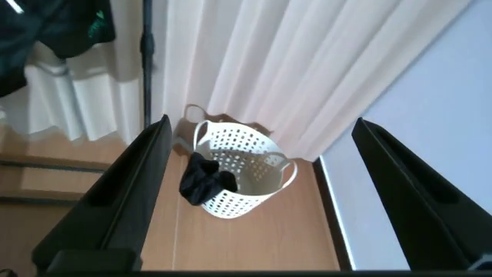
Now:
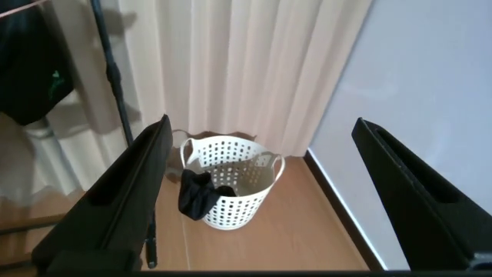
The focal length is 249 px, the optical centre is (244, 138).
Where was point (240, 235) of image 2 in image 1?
[231, 224]
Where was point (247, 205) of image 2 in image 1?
[247, 203]
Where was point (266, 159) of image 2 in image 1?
[277, 160]
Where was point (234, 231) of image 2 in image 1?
[226, 219]
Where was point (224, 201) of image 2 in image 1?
[225, 194]
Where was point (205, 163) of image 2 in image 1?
[215, 146]
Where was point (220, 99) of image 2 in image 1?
[249, 88]
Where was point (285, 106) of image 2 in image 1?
[312, 111]
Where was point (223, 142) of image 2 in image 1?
[238, 130]
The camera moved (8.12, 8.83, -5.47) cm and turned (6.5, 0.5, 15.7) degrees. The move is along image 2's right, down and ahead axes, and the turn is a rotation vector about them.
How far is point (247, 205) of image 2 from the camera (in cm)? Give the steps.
Match in image 1: (247, 203)
Lens distortion: small
With the camera's turn undone = (247, 203) rotated by (-6.5, -0.5, -15.7) degrees = (267, 231)
Shift in y = 231 - 205 = 26 px
Pixels from centre = 231 - 138 = 93 px
Depth = (focal length * move down - pixels from centre * move ahead) / shift = (249 * 8.83 - 93 * (-5.47)) / 26 = (2198.67 - (-508.71)) / 26 = 2707.38 / 26 = 104.1 cm
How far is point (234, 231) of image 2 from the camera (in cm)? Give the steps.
Match in image 1: (226, 219)
Lens distortion: small
With the camera's turn undone = (226, 219) rotated by (-6.5, -0.5, -15.7) degrees = (251, 254)
Shift in y = 254 - 231 = 23 px
Pixels from centre = 254 - 138 = 116 px
Depth = (focal length * move down - pixels from centre * move ahead) / shift = (249 * 8.83 - 116 * (-5.47)) / 23 = (2198.67 - (-634.52)) / 23 = 2833.19 / 23 = 123.2 cm
